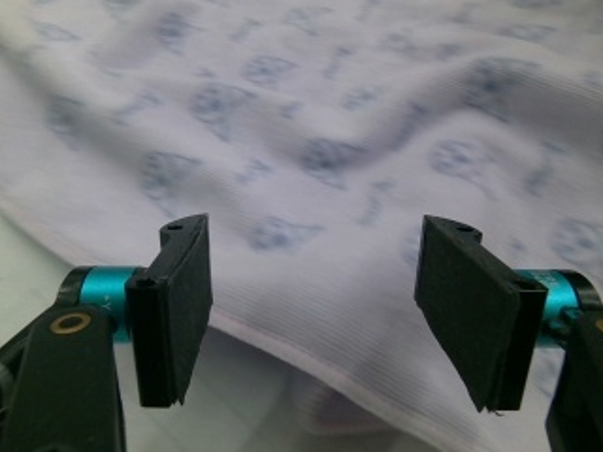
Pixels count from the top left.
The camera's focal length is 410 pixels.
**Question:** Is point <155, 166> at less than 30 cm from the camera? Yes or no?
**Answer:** yes

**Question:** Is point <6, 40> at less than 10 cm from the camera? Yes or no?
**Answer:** no

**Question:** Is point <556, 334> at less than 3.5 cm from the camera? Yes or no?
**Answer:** no

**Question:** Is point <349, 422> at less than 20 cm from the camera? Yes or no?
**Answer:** yes

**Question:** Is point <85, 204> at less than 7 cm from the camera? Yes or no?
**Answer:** no

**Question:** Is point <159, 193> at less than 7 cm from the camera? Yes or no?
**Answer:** no

